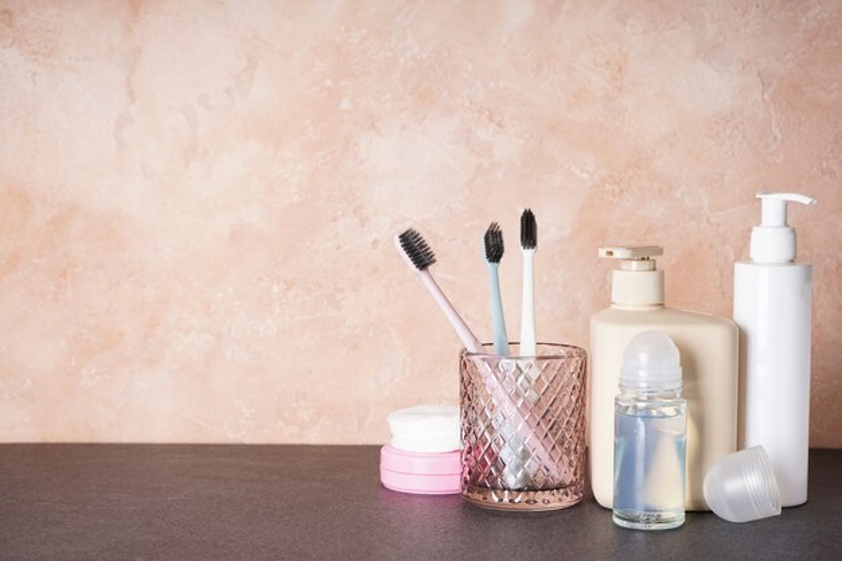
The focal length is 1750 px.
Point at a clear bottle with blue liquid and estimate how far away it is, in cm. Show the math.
Position in the image: (650, 436)
Edge pixels: (648, 529), (651, 331)
Span in pixels = sqrt((651 - 648)^2 + (529 - 331)^2) = 198 px
Real span: about 11.6 cm
Depth = focal length * real span / span in pixels = 1750 * 11.6 / 198 = 102.5 cm
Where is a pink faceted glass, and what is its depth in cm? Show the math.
Position in the image: (523, 428)
Edge pixels: (519, 509), (540, 343)
Span in pixels = sqrt((540 - 519)^2 + (509 - 343)^2) = 167 px
Real span: about 10.3 cm
Depth = focal length * real span / span in pixels = 1750 * 10.3 / 167 = 107.9 cm
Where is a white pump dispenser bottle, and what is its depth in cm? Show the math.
Position in the image: (775, 346)
Edge pixels: (770, 193), (783, 505)
Span in pixels = sqrt((783 - 770)^2 + (505 - 193)^2) = 312 px
Real span: about 19.1 cm
Depth = focal length * real span / span in pixels = 1750 * 19.1 / 312 = 107.1 cm
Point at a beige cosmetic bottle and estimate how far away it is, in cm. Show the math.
Position in the image: (696, 365)
Edge pixels: (634, 249), (693, 507)
Span in pixels = sqrt((693 - 634)^2 + (507 - 249)^2) = 265 px
Real span: about 16.1 cm
Depth = focal length * real span / span in pixels = 1750 * 16.1 / 265 = 106.3 cm
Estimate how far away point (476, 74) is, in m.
1.215
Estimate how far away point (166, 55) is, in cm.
122.5
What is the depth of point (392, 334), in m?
1.235
